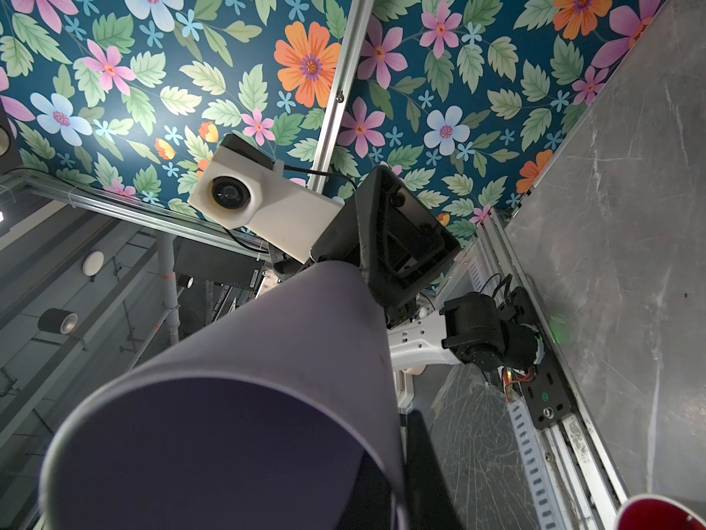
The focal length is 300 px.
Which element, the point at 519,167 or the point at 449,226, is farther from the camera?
the point at 449,226

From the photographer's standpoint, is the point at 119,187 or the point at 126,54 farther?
the point at 119,187

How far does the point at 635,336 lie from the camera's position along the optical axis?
28.8 cm

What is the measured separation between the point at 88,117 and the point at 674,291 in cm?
94.0

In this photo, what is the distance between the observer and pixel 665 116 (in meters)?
0.303

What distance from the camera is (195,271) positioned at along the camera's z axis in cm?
90.0

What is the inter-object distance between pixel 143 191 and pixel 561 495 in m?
0.898

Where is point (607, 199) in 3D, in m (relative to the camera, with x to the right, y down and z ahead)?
(0.349, -0.083, 0.356)

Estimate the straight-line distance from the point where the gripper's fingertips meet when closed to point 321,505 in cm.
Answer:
5.1

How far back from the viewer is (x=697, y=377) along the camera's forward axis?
0.229 meters

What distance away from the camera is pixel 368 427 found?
6.8 cm

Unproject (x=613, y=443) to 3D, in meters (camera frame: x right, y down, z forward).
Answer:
(0.283, 0.182, 0.288)

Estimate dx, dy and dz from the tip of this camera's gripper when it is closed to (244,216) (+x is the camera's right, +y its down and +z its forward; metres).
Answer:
(-0.080, -0.077, 0.104)

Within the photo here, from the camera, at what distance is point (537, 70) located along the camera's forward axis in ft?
1.517

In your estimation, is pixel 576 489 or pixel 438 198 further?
pixel 438 198

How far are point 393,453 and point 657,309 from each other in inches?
14.75

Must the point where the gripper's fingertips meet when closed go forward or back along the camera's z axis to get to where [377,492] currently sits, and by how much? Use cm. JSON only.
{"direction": "back", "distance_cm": 3.2}

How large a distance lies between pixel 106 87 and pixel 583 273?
2.754ft

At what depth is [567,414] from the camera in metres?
0.339

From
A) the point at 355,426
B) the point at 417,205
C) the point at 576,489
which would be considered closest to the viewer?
the point at 355,426

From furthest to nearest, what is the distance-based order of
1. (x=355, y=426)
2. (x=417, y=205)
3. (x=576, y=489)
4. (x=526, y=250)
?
(x=526, y=250) > (x=576, y=489) > (x=417, y=205) > (x=355, y=426)

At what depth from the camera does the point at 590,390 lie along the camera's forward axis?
32.6cm

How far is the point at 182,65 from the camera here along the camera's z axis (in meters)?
0.545

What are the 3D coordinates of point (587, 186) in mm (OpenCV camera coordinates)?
(350, -110, 394)

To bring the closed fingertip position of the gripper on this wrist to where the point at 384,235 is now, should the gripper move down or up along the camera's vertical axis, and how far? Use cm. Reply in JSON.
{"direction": "up", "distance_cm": 6.0}

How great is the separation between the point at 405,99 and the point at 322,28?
0.169 m

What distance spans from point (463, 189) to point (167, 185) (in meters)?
0.639
